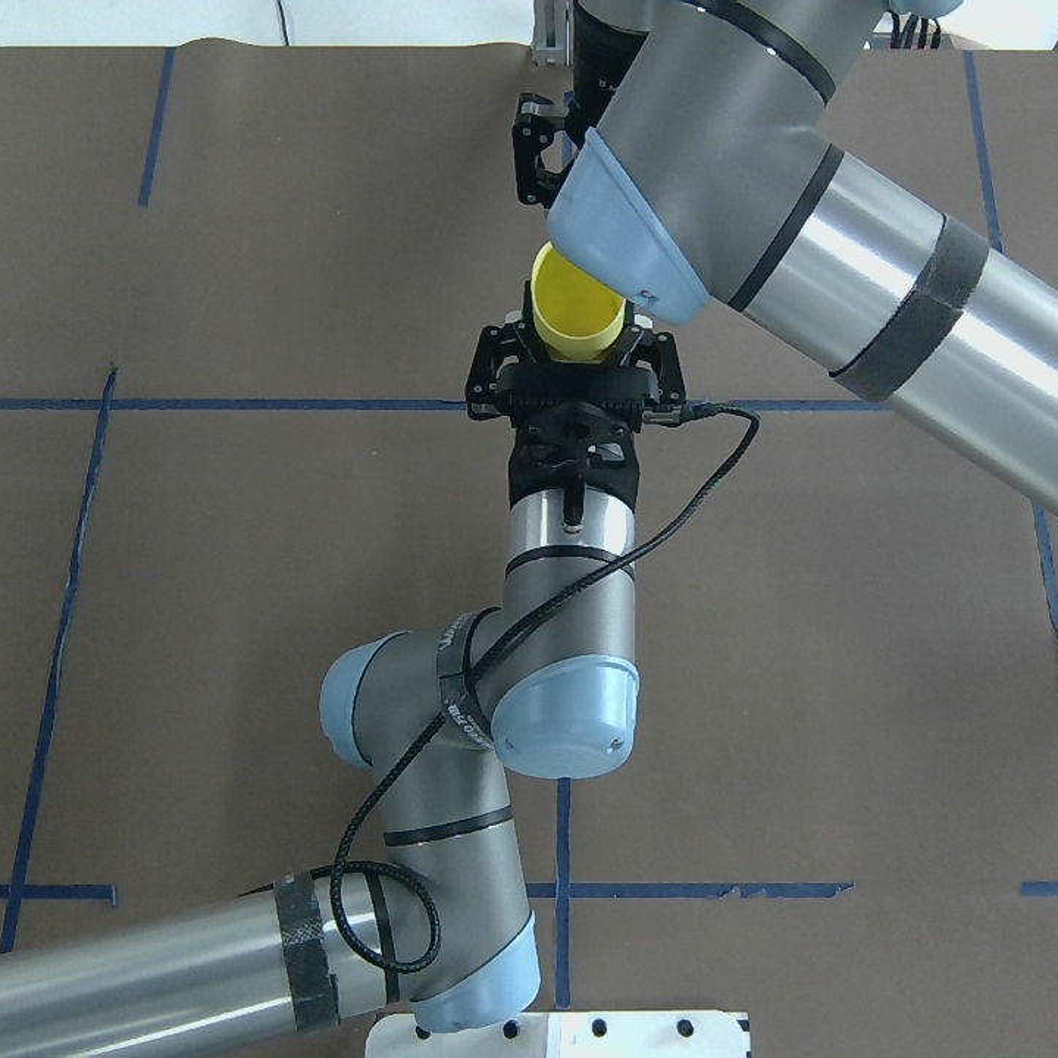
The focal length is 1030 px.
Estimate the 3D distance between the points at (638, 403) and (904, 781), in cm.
41.4
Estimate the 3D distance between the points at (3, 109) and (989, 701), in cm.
106.8
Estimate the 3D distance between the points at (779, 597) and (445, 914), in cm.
39.6
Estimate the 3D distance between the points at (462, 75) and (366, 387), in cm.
35.7
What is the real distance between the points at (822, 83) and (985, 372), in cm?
12.7
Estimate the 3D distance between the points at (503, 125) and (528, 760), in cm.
69.6
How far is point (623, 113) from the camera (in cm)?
39.8
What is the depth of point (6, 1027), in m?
0.487
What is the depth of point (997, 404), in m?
0.403
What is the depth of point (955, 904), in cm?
75.8
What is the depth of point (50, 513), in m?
0.857
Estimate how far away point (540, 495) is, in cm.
58.7
